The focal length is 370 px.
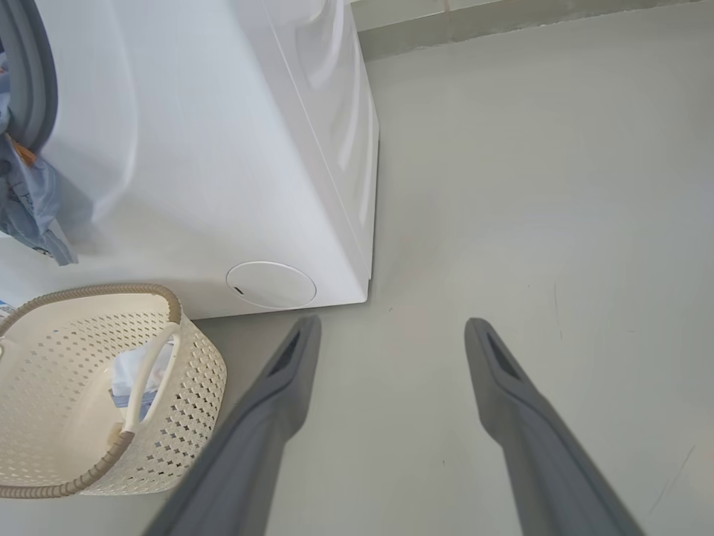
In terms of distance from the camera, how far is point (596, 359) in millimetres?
376

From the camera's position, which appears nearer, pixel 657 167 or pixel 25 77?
pixel 25 77

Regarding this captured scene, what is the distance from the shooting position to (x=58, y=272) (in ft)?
1.515

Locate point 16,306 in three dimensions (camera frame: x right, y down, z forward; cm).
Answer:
(-49.0, 5.5, 53.8)

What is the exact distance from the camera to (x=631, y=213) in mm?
462

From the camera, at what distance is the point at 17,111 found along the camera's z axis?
300 mm

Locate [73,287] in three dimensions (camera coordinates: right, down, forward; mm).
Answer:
(-367, 26, 487)

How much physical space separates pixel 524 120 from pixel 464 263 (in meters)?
0.332

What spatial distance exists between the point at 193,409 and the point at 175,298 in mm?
123

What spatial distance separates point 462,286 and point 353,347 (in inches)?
6.41

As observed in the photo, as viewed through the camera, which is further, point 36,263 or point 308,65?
point 36,263

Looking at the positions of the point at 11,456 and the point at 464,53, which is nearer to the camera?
the point at 11,456

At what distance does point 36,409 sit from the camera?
1.636 ft

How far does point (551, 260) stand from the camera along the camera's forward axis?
45.8 centimetres

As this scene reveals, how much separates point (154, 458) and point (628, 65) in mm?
953

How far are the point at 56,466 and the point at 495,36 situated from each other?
1142 millimetres

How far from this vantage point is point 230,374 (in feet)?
1.639

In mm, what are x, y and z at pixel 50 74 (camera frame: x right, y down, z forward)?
(-231, -145, 276)

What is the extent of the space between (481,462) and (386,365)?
0.146m

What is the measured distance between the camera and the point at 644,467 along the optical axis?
31.1 cm

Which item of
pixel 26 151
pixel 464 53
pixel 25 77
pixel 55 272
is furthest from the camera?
pixel 464 53

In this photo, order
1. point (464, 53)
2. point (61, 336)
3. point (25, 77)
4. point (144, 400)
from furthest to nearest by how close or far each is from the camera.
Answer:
point (464, 53) > point (61, 336) > point (144, 400) > point (25, 77)

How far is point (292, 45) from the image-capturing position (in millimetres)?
291
